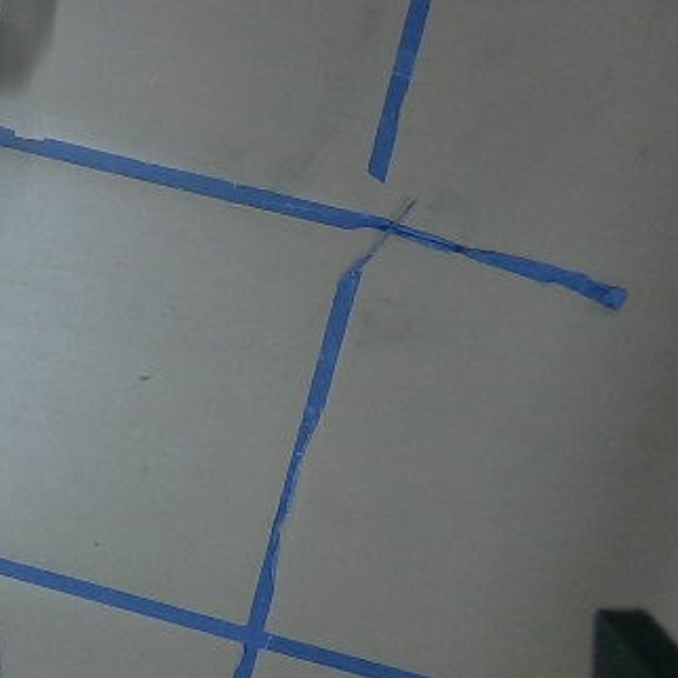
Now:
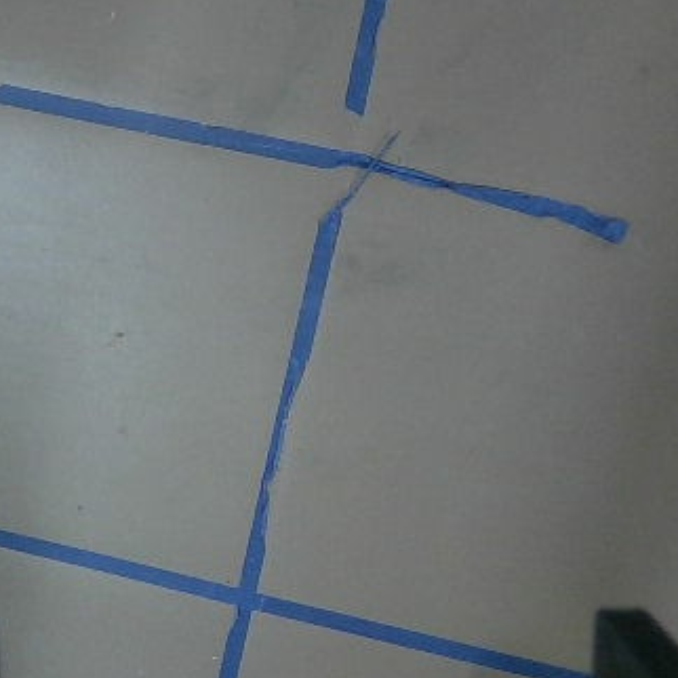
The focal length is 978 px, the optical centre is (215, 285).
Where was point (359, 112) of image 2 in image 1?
[380, 179]
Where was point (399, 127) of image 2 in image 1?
[417, 194]
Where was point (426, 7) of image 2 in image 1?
[446, 85]
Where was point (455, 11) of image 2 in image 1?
[473, 90]
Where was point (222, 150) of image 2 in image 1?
[250, 208]
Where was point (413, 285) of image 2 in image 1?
[425, 342]
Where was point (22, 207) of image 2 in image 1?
[57, 254]
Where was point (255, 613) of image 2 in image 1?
[261, 651]
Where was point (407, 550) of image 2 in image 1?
[410, 595]
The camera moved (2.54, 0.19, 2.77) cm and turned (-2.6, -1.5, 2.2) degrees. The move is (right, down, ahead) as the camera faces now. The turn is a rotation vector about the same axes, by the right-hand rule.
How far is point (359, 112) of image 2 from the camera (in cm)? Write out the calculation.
Same point in image 1: (380, 179)
Lens distortion: small
Without the rotation = (380, 179) rotated by (2.6, 1.5, -2.2) degrees = (402, 126)
Disparity in x = 402 − 359 = 43 px
Pixels from centre = 402 − 215 = 187 px
Depth = (focal length × move right − pixels from centre × move ahead) ÷ disparity = (978 × 2.54 − 187 × 2.77) ÷ 43 = (2484.12 − 517.99) ÷ 43 = 1966.13 ÷ 43 = 45.7 cm
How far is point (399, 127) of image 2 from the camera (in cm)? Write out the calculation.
Same point in image 1: (417, 194)
Lens distortion: small
Without the rotation = (417, 194) rotated by (2.6, 1.5, -2.2) degrees = (440, 140)
Disparity in x = 440 − 399 = 41 px
Pixels from centre = 440 − 215 = 225 px
Depth = (focal length × move right − pixels from centre × move ahead) ÷ disparity = (978 × 2.54 − 225 × 2.77) ÷ 41 = (2484.12 − 623.25) ÷ 41 = 1860.87 ÷ 41 = 45.4 cm
